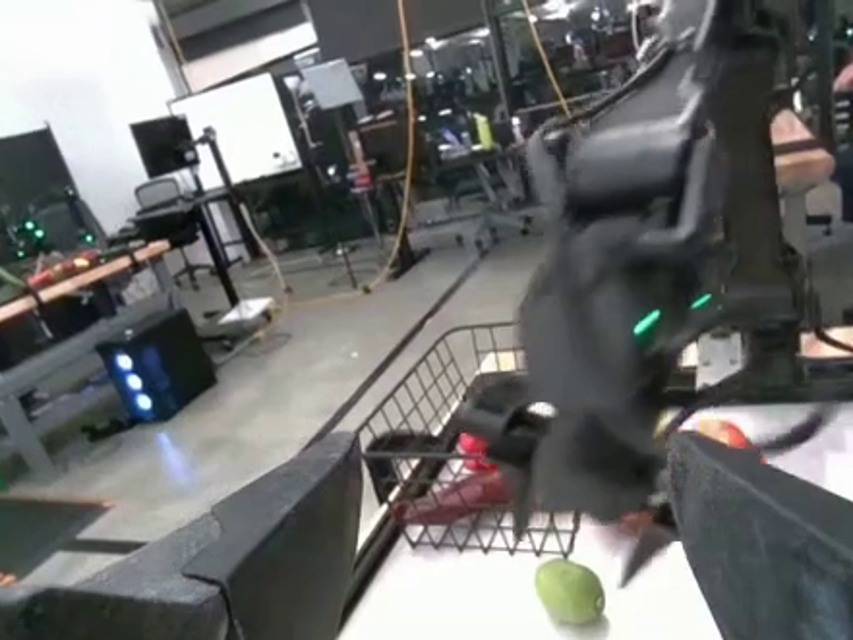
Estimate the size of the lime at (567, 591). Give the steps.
Actual size: about 4.8 cm
Opposite edges: (538, 591), (602, 591)
Size in pixels = 602 - 538 = 64 px
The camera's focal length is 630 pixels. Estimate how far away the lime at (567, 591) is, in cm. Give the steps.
Distance = focal length * actual size / size in pixels = 630 * 4.8 / 64 = 47.2 cm
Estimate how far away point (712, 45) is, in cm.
39.1
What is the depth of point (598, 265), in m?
0.271
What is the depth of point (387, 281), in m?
4.480
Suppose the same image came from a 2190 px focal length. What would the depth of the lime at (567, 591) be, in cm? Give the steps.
Distance = focal length * actual size / size in pixels = 2190 * 4.8 / 64 = 164.2 cm
